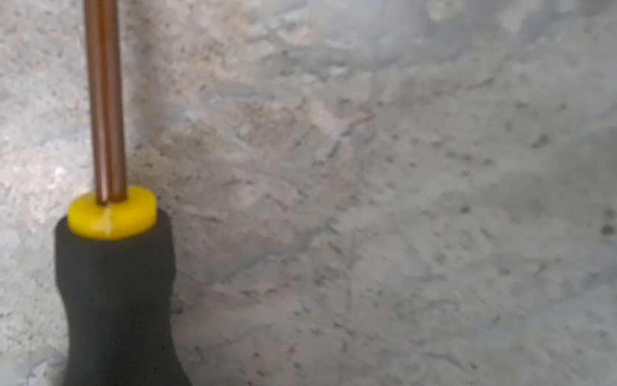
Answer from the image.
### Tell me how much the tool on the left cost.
Can't tell from the photo

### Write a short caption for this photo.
Screwdriver on a mottled stone-like surface

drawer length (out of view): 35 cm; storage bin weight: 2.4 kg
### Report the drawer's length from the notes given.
The drawer is 35 cm long.

### distance camera the spot at pixel [153, 121]
~0.077 m

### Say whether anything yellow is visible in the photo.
Yes, there is a yellow collar at the top of the dark handle.

